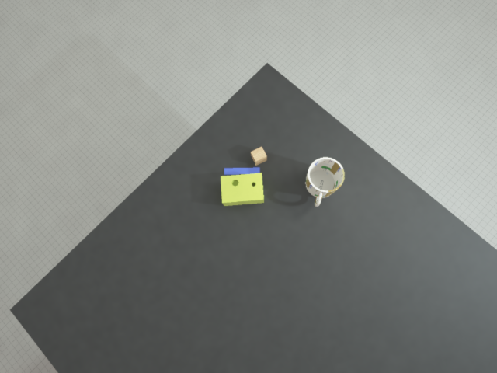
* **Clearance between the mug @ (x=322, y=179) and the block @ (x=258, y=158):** 0.122 metres
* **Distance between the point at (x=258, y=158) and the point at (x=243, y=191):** 0.106 metres
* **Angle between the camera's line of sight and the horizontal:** 76°
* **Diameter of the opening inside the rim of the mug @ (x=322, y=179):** 0.084 metres
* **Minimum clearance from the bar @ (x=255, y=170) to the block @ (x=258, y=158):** 0.007 metres
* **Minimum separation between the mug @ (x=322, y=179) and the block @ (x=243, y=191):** 0.118 metres
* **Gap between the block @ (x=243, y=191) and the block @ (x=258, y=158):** 0.036 metres
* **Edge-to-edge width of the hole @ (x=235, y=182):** 0.019 metres
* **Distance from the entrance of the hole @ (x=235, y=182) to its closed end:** 0.016 metres
